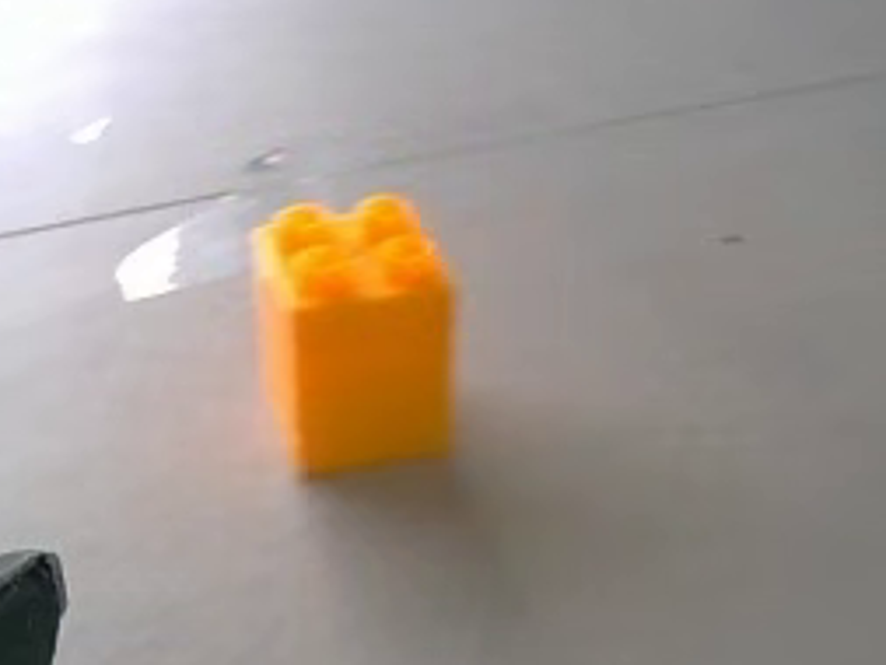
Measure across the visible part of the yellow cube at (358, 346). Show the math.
Actual size ≈ 4.5 cm
Edge pixels: (344, 212), (372, 466)
Size in pixels = √((372 − 344)² + (466 − 212)²) = 256 px
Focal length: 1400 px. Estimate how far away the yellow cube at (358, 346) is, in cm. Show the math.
Depth = focal length × actual size / size in pixels = 1400 × 4.5 / 256 = 24.6 cm
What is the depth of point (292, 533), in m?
0.232
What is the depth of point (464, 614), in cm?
21.7
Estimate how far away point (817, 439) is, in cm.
25.2
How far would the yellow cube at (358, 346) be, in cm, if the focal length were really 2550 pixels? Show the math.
Depth = focal length × actual size / size in pixels = 2550 × 4.5 / 256 = 44.8 cm
